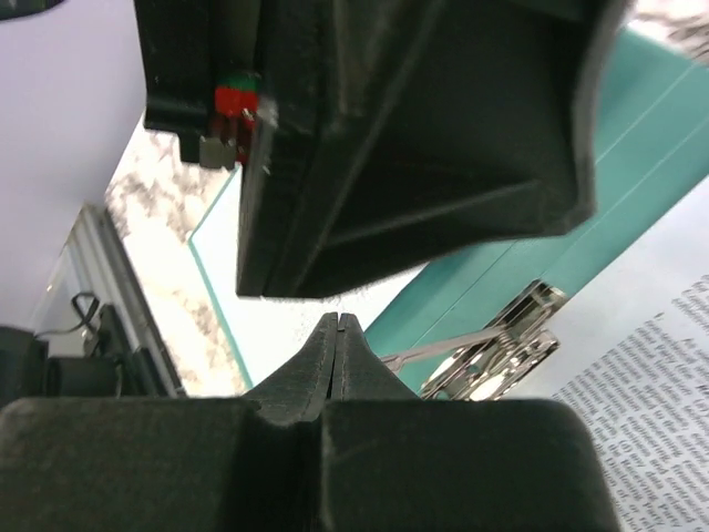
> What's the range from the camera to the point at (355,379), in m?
0.089m
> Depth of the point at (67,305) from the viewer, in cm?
57.9cm
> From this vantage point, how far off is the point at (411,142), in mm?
69mm
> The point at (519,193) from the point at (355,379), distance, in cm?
5.0cm
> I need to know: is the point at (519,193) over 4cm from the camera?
Yes
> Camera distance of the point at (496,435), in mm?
32mm
